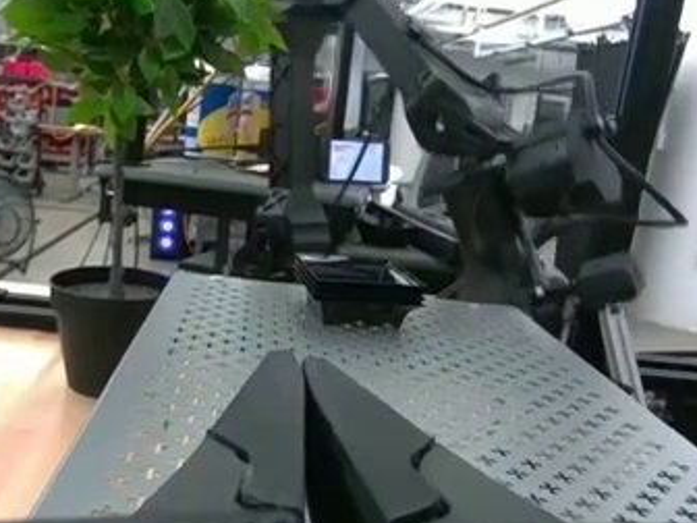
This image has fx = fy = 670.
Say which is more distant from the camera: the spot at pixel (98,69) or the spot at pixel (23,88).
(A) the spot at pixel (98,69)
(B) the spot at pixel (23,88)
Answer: (B) the spot at pixel (23,88)
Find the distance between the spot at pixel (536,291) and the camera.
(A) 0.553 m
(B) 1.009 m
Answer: (A) 0.553 m
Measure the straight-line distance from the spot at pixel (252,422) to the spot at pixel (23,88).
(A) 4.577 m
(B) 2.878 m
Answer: (A) 4.577 m
